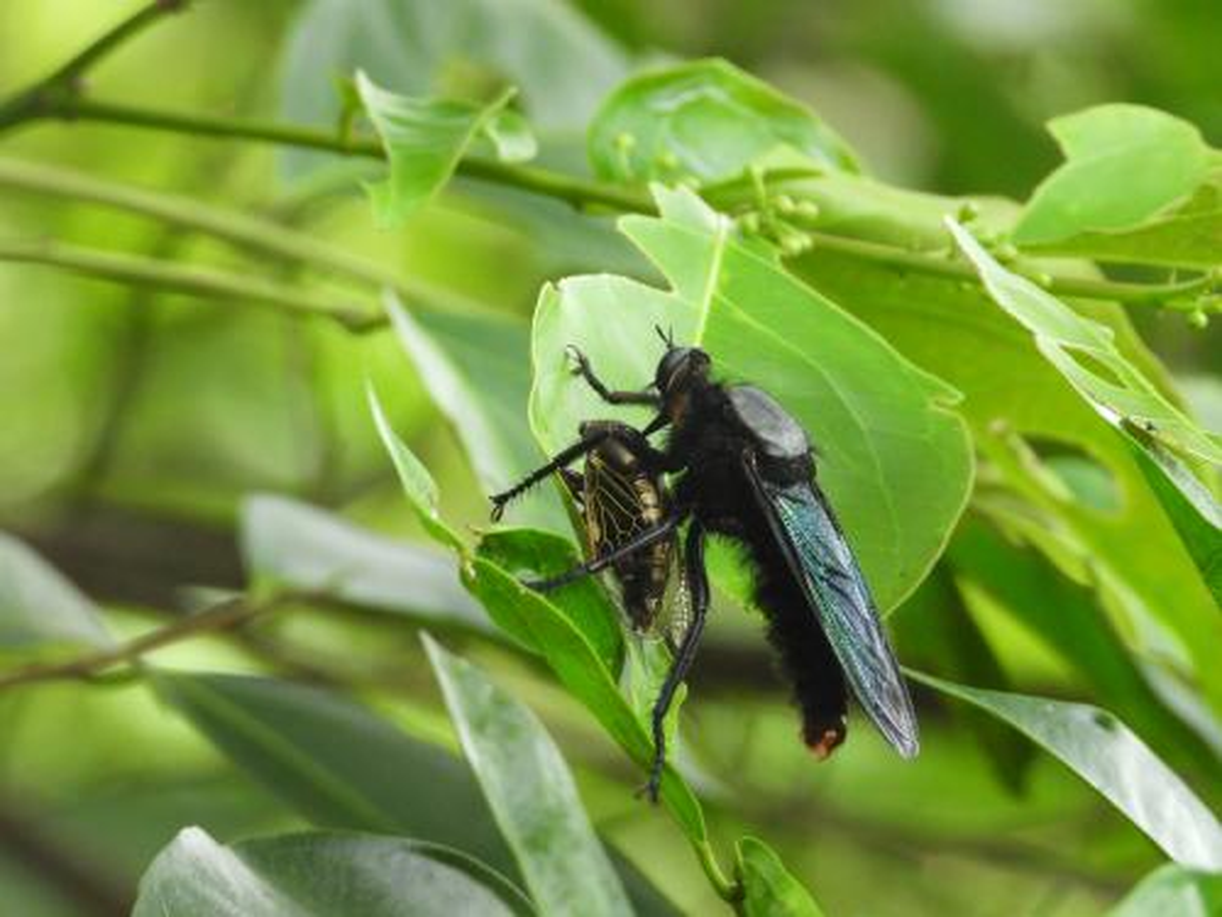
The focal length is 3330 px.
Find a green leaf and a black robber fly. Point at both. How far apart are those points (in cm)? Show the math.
Green leaf: at (785, 360), depth ≈ 26.3 cm
Black robber fly: at (778, 541), depth ≈ 27.4 cm
Offset in the image plane ≈ 1.5 cm
Depth offset = 27.4 - 26.3 = 1.1 cm
Distance = √(offset in the image plane² + depth offset²) = √(1.5² + 1.1²) = 1.9 cm
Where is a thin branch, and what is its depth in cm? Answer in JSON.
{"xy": [619, 196], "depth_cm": 28.8}
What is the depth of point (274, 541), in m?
0.339
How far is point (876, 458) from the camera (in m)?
0.263
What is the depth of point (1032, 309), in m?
0.250
